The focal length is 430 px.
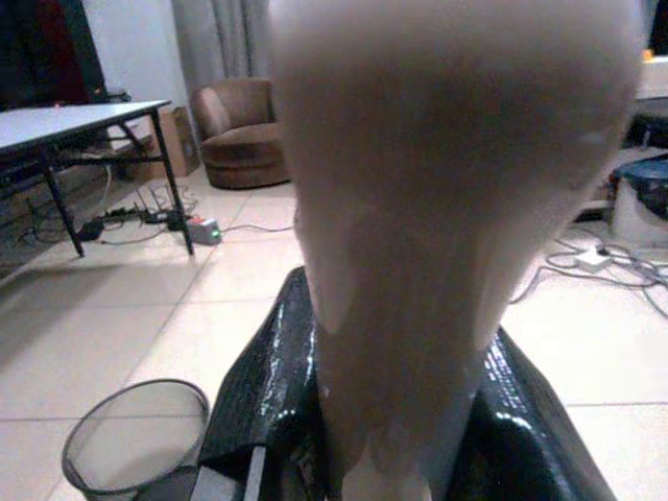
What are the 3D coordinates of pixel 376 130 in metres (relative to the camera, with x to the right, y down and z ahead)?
(0.005, -0.015, 0.053)

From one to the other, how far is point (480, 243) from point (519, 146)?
1.3 centimetres

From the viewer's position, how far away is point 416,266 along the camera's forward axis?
2.29 inches

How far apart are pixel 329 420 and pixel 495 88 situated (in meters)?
0.05

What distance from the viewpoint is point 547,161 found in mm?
54

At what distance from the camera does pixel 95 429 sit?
760mm

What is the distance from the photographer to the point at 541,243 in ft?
0.21

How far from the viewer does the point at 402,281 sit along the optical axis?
0.06 metres

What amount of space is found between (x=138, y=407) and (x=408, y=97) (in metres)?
0.91

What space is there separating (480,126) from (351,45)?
19 mm

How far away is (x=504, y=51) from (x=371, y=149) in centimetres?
1.9

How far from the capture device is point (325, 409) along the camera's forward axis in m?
0.06

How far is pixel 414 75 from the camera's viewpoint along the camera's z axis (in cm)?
5.0

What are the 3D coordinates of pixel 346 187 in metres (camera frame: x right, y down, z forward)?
(0.001, -0.008, 0.057)

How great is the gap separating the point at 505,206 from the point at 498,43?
0.77 inches

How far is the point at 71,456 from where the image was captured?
70.7 centimetres

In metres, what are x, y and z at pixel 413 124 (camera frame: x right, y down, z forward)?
(0.010, -0.015, 0.052)

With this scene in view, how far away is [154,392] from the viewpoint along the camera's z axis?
31.92 inches
